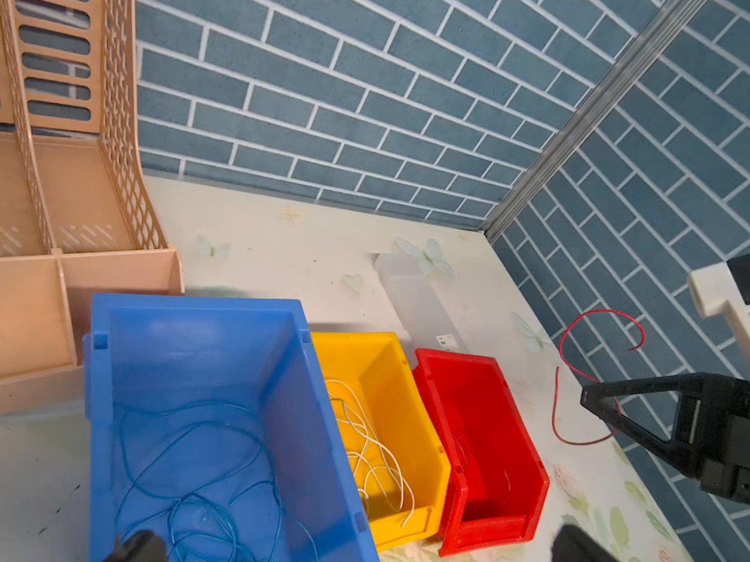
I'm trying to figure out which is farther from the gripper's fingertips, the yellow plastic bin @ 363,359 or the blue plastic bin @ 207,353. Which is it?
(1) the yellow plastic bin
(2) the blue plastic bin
(1) the yellow plastic bin
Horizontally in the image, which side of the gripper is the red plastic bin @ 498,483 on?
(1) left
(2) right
(2) right
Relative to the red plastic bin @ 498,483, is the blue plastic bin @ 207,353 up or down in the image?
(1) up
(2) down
(1) up
